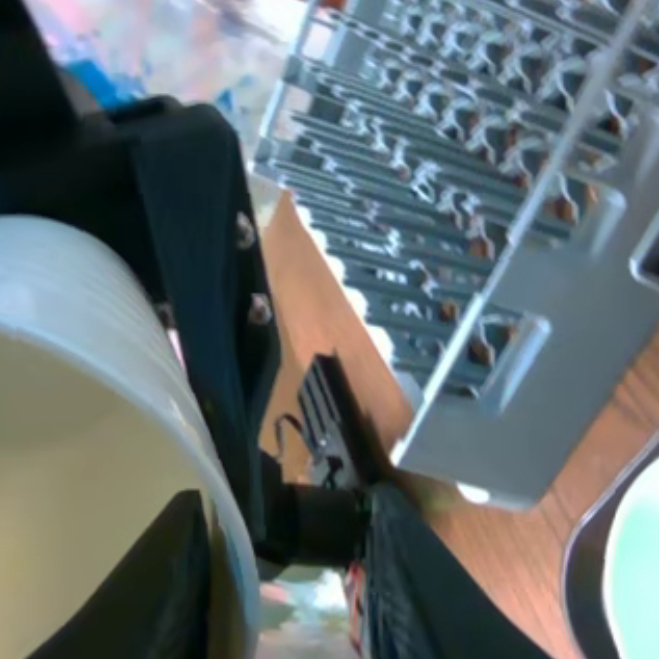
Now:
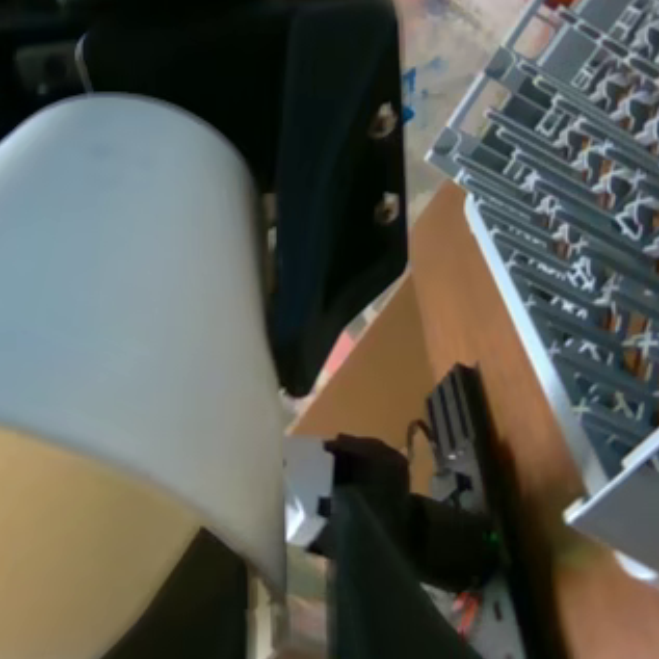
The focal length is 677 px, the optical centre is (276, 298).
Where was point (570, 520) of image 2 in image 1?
[397, 462]
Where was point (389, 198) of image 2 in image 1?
moved
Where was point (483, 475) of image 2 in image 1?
[350, 451]
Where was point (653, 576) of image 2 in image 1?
[488, 496]
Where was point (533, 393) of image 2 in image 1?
[379, 364]
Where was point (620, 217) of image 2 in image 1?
[416, 186]
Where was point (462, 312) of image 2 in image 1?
[315, 307]
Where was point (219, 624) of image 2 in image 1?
on the gripper
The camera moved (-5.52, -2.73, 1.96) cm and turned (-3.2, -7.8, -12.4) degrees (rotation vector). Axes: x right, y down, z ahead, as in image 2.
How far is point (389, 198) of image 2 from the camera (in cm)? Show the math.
Match in image 1: it moved, so can't triangulate
Depth ≈ 15.5 cm
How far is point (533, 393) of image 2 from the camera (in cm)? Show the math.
Match in image 1: (379, 364)
Lens distortion: small
With the camera's turn undone = (379, 364) rotated by (3.2, 7.8, 12.4) degrees = (461, 359)
Disparity in x = 461 − 533 = -72 px
Pixels from centre = 461 − 276 = 185 px
Depth = (focal length × move right − pixels from centre × move ahead) ÷ disparity = (677 × (-5.52) − 185 × 1.96) ÷ (-72) = (-3737.04 − 362.6) ÷ (-72) = -4099.64 ÷ (-72) = 56.9 cm
